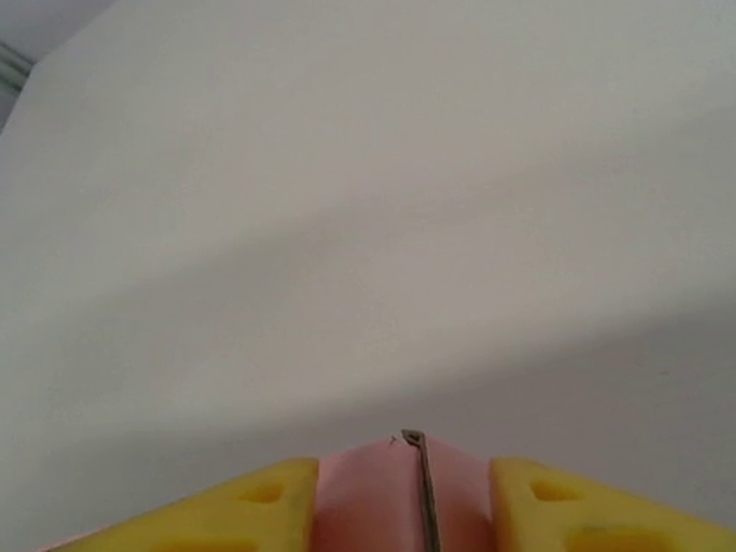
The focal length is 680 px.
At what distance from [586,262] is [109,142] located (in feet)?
1.307

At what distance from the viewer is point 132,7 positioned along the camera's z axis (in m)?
0.605

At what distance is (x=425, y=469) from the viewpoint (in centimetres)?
8.8

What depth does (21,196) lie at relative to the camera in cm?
56.7

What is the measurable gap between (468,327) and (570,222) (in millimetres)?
47

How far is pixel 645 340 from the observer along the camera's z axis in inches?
7.10

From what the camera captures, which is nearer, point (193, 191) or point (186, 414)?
point (186, 414)

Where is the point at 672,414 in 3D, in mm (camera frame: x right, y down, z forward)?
(77, 35, 168)

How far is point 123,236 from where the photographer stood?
1.355 feet

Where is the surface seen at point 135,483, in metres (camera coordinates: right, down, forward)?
(-0.099, 0.089, 0.301)

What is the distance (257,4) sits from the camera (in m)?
0.434

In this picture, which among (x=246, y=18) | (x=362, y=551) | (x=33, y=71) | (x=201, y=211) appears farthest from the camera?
(x=33, y=71)

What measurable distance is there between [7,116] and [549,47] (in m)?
0.717

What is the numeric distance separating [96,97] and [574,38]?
440 millimetres

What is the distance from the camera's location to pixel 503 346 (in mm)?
209

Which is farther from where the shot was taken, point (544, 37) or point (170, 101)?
point (170, 101)

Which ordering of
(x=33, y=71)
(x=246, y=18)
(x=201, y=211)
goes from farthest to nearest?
(x=33, y=71) → (x=246, y=18) → (x=201, y=211)

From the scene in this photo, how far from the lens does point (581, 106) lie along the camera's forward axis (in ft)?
0.745

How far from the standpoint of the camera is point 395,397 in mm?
228

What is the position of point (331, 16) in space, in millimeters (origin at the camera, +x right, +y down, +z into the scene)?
(-20, -143, 364)

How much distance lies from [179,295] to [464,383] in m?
0.182

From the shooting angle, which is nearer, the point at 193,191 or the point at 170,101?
the point at 193,191

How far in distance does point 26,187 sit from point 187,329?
1.082ft
